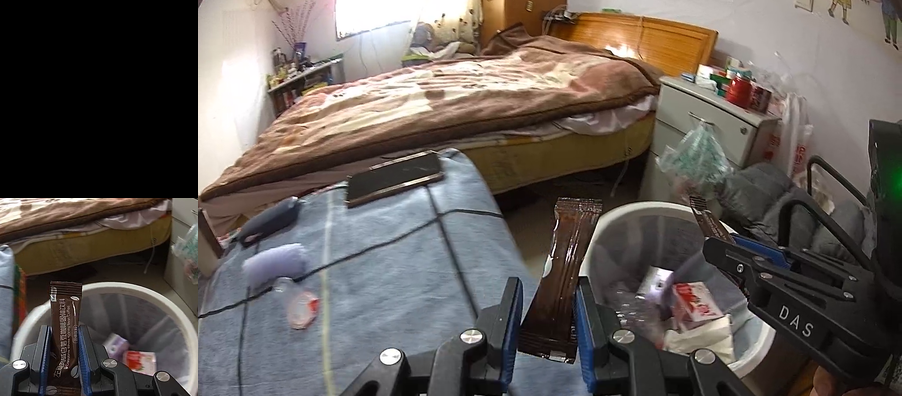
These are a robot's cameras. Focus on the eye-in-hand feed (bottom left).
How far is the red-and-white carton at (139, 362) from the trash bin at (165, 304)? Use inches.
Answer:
3.8 inches
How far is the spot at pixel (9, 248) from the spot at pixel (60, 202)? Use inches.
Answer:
23.8 inches
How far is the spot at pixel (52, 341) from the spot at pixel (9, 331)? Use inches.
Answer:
7.0 inches
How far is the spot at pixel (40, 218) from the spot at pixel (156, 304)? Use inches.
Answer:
26.4 inches
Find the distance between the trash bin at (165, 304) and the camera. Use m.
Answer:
0.247 meters
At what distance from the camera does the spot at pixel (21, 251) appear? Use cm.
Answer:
68.1 centimeters
